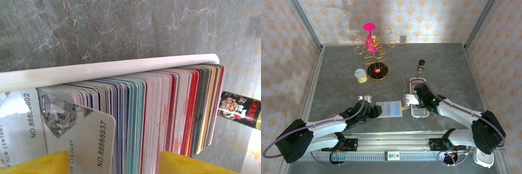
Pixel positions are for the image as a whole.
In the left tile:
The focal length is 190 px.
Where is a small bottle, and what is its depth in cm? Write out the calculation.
Location: (243, 112)
Endpoints: (241, 123), (249, 97)
Apparent size = sqrt((249 - 241)**2 + (123 - 97)**2) = 27 px
Real size ~ 3.5 cm
Distance = focal length * real size / apparent size = 190 * 3.5 / 27 = 24.6 cm
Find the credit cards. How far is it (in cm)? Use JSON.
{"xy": [161, 119], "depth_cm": 12.8}
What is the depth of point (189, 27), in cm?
20.7
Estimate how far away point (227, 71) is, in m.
0.298
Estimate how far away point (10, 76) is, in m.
0.081
